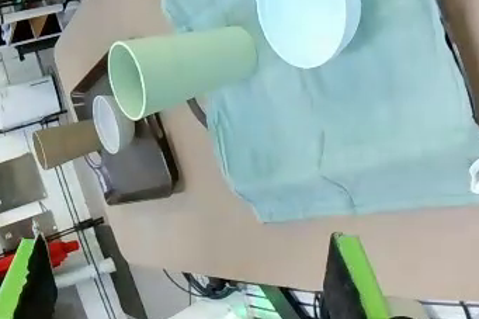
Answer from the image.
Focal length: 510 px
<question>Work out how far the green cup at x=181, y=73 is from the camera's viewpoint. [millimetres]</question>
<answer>539 mm</answer>
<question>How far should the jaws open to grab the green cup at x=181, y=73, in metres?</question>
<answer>0.075 m</answer>
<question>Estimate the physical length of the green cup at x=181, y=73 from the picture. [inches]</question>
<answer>6.9 in</answer>
